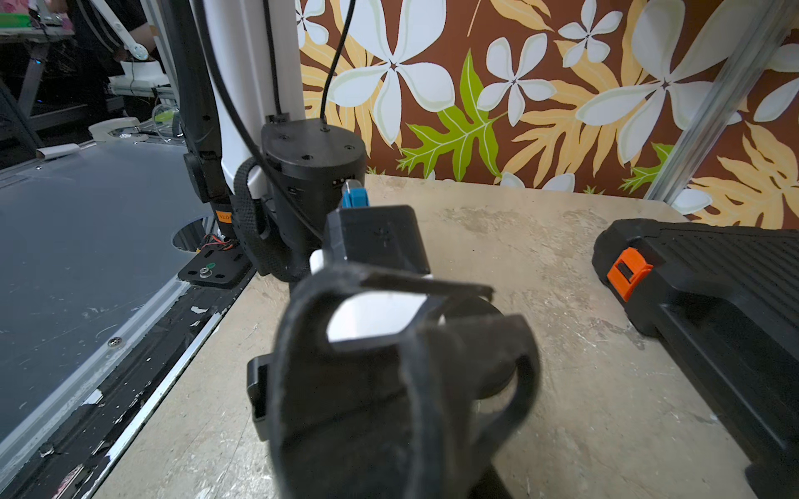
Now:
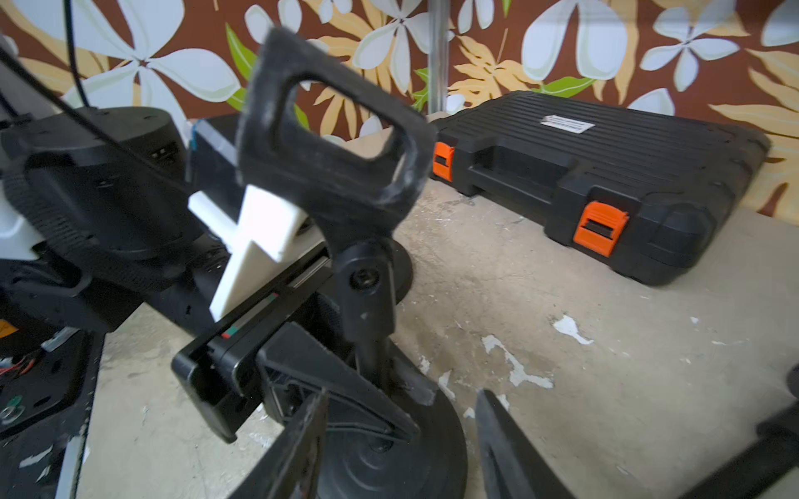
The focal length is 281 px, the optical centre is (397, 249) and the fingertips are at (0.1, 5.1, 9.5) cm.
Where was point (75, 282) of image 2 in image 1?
[261, 231]
